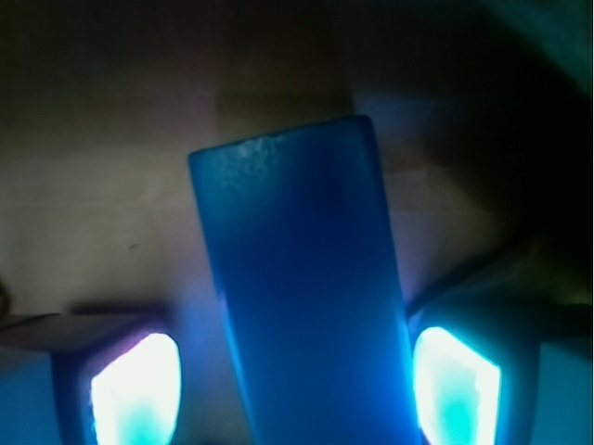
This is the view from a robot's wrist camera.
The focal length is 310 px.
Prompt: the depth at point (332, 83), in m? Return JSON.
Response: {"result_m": 0.068}

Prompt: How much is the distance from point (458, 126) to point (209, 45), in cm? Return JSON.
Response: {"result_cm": 6.0}

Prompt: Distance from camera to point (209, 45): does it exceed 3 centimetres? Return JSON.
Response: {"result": true}

